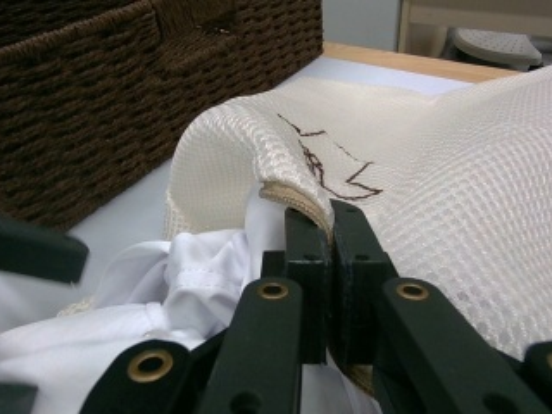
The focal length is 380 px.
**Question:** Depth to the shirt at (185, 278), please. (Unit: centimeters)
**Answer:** Around 11.9 cm.

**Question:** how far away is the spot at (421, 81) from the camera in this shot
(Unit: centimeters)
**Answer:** Somewhere near 37.8 cm.

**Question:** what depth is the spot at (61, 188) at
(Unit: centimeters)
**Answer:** Somewhere near 26.2 cm.

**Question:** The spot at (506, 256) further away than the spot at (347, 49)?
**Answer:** Nope.

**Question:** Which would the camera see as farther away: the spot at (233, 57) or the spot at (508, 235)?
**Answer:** The farther one is the spot at (233, 57).

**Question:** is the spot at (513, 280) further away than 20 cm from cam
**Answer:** Nope.

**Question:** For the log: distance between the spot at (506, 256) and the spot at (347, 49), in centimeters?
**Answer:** roughly 41.8 cm

